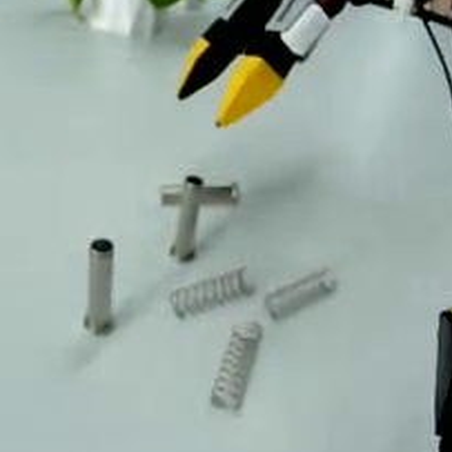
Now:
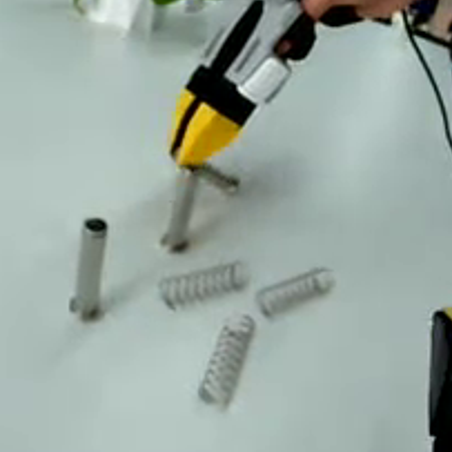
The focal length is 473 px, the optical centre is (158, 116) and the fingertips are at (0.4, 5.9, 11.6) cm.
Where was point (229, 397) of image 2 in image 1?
[239, 403]
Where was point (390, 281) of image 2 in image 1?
[397, 276]
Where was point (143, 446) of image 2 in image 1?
out of view
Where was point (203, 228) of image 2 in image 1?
[210, 236]
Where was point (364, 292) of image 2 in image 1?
[370, 290]
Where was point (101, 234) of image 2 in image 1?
[108, 254]
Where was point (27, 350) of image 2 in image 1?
[37, 367]
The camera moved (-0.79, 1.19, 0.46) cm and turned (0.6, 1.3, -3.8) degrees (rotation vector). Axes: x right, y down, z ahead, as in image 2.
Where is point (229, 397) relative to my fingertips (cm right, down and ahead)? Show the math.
Same point in image 1: (239, 403)
Lens distortion: large, but it mostly cancels out here
Corrected for the turn = (239, 403) rotated by (-0.6, -1.3, 3.8) degrees = (209, 413)
Shift in x = 209 - 229 = -20 px
Pixels from centre = 209 - 158 = 51 px
Depth = (focal length * move right - pixels from centre * move ahead) / shift = (473 * (-0.79) - 51 * 0.46) / (-20) = (-373.67 - 23.46) / (-20) = -397.13 / (-20) = 19.9 cm
Right of the camera ~ 3.4 cm
Down from the camera ~ 13.7 cm
From the fingertips = (right, down, depth) - fingertips = (3.4, 13.7, 19.9) - (0.4, 5.9, 11.6) = (3.0, 7.8, 8.3) cm
Between the fingers? no
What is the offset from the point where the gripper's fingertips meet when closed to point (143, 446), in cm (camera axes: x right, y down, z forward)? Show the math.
Same point in image 1: out of view, so can't triangulate
Depth by eye ~ 16.3 cm
Right of the camera ~ -0.6 cm
Down from the camera ~ 13.9 cm
From the fingertips = (right, down, depth) - fingertips = (-0.6, 13.9, 16.3) - (0.4, 5.9, 11.6) = (-1.0, 8.0, 4.7) cm
Between the fingers? no
